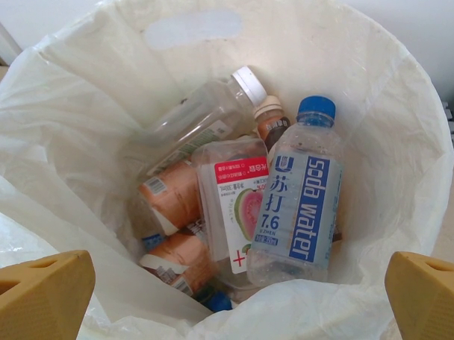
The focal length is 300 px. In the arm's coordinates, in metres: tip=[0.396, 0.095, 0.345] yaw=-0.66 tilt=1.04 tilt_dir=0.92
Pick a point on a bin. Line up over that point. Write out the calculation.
Bin: pixel (417, 131)
Where the gripper would land: (241, 290)
Offset right in the picture ≈ 0.106 m
Offset up in the picture ≈ 0.087 m
Picture right, in the arm's axes = (cos(yaw), sin(yaw)) = (cos(-0.66), sin(-0.66)) = (0.790, -0.613)
Picture up, in the arm's axes = (-sin(yaw), cos(yaw)) = (0.613, 0.790)
Move = offset right × picture right + offset up × picture up = 0.106 × (0.790, -0.613) + 0.087 × (0.613, 0.790) = (0.137, 0.004) m
Goal = tip + move = (0.396, 0.095) + (0.137, 0.004) = (0.533, 0.099) m
Distance to move = √(0.137² + 0.004²) = 0.137 m
Lined up already (within 0.02 m)? 0.137 ≥ 0.02, so no
